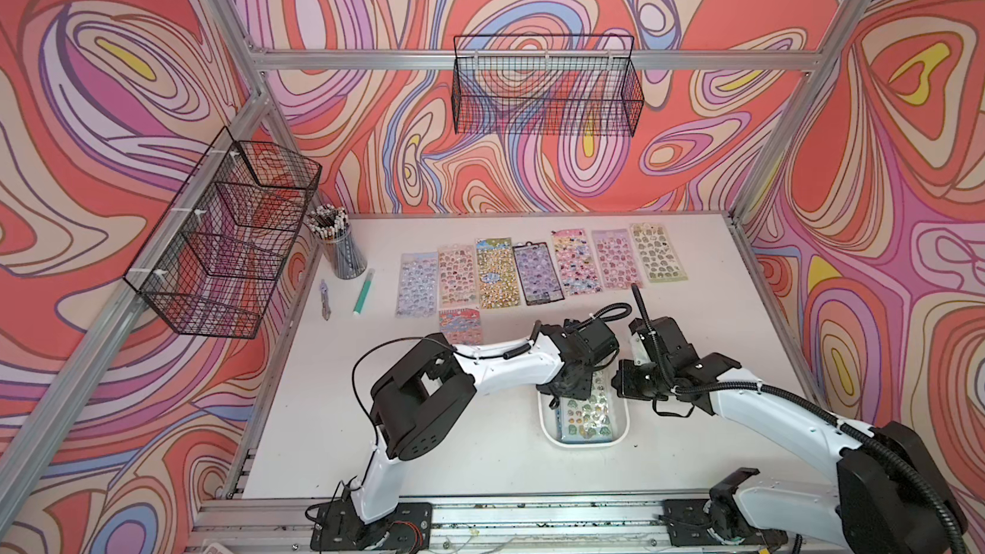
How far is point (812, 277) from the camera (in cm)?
97.4
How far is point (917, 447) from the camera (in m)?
0.435
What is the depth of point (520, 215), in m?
1.261
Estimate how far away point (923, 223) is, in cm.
70.2
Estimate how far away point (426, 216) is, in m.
1.259
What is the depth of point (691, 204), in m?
1.257
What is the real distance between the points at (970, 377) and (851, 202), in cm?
35.7
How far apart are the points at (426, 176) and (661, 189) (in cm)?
64.9
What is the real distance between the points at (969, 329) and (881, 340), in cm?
15.8
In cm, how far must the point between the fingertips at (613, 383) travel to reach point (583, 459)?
15.5
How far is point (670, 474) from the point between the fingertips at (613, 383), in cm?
18.6
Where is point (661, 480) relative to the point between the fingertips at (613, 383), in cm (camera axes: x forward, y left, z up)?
-7.0, -7.2, -16.0
